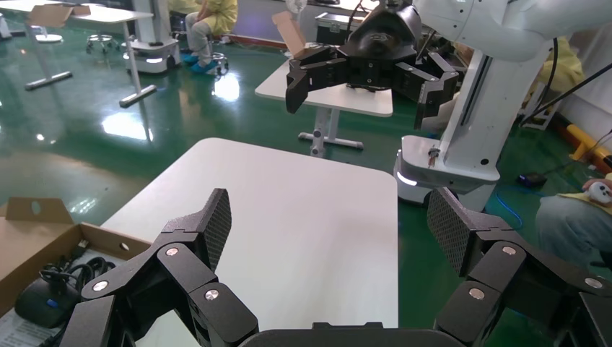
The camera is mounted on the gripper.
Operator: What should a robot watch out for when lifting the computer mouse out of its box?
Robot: It should take care not to snag or tug the attached cable.
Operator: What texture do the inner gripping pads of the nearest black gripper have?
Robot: They have a fine, bumpy grid-like texture.
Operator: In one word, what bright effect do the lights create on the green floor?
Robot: Reflections
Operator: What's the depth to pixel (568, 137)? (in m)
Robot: 3.38 metres
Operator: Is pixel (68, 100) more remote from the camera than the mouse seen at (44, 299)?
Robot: yes
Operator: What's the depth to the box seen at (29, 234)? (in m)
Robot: 0.53 metres
